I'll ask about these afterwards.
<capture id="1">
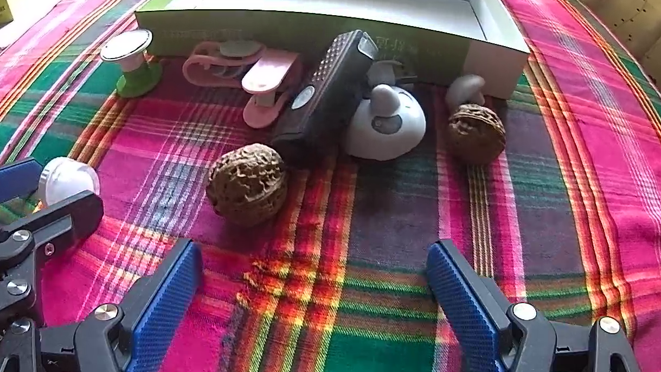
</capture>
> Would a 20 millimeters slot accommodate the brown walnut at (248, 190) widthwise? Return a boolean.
false
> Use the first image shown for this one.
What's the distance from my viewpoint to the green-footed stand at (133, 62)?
I'd say 168 millimeters.
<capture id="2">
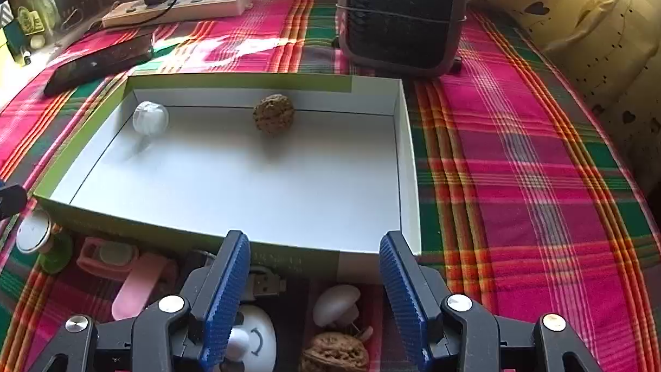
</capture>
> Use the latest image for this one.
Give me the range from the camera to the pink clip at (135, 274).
149 millimeters, roughly.
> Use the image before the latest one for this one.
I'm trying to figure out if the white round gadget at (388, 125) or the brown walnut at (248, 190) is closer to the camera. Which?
I'd say the brown walnut.
